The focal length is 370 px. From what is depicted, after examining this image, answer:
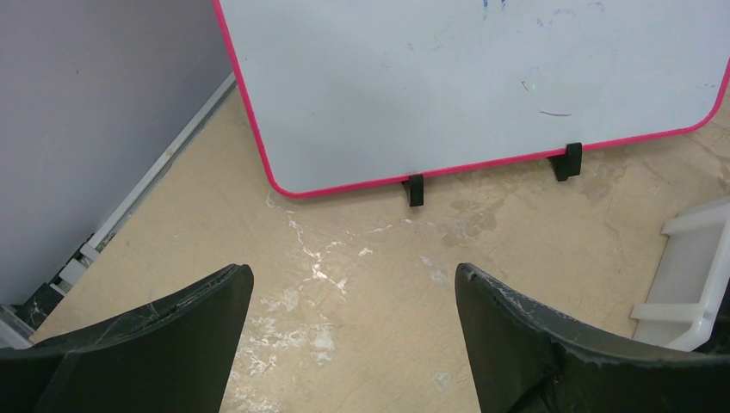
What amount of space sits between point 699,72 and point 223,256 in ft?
1.503

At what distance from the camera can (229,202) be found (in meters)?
0.371

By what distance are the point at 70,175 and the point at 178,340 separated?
351mm

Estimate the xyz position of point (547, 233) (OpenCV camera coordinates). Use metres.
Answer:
(0.172, 0.023, 0.359)

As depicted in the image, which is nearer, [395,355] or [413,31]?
[413,31]

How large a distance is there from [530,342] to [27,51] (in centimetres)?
36.2

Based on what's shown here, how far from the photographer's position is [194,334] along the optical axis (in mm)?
98

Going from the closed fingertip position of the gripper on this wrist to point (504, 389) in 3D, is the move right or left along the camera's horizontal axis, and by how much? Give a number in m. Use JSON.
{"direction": "right", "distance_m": 0.042}

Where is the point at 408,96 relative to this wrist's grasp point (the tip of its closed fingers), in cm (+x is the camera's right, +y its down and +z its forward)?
(3.9, -12.0, 16.3)

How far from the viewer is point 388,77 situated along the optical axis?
11.90 inches

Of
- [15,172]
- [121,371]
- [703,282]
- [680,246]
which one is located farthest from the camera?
[680,246]

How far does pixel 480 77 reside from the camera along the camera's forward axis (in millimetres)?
306

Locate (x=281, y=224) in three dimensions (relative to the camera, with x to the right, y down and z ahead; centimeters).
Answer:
(-8.7, 1.4, 36.4)

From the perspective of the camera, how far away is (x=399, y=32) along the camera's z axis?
28.6cm

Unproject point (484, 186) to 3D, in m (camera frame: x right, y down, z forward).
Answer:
(0.114, -0.024, 0.371)

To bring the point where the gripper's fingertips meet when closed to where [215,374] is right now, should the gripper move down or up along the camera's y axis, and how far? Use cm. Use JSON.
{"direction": "down", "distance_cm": 2.5}

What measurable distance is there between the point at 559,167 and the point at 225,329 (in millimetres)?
346

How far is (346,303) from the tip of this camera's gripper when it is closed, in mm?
207

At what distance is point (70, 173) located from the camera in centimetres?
34.2

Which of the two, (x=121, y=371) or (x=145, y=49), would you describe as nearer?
(x=121, y=371)

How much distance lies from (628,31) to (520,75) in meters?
0.090

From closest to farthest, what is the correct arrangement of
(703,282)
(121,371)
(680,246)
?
(121,371) < (703,282) < (680,246)

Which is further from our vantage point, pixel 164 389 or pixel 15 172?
pixel 15 172

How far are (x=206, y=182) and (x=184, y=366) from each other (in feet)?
1.032

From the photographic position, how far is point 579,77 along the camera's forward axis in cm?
31.1

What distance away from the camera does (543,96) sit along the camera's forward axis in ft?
1.043

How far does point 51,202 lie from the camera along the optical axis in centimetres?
34.0
